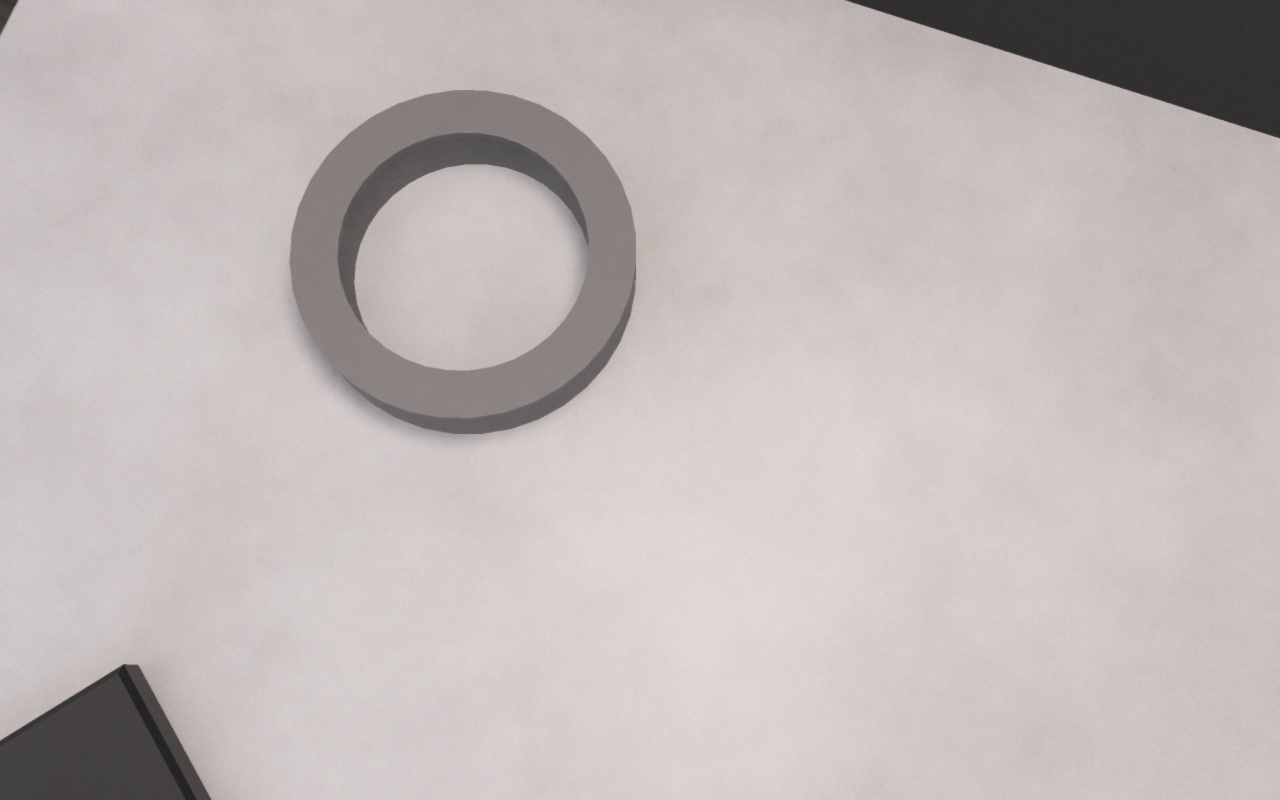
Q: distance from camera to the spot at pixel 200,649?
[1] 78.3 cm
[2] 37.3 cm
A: [2] 37.3 cm
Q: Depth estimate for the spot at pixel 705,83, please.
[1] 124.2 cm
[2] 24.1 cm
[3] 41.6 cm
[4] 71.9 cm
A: [3] 41.6 cm
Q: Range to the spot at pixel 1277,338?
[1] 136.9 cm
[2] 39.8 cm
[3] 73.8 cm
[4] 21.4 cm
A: [2] 39.8 cm
